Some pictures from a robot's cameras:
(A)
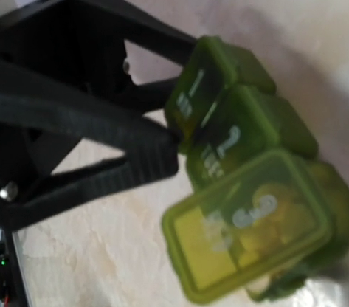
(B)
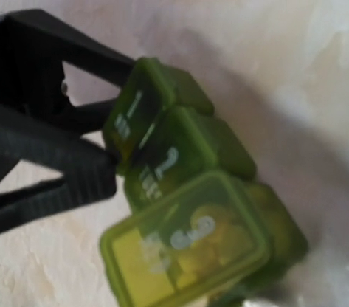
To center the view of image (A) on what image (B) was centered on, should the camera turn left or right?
right
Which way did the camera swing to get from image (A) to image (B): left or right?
right
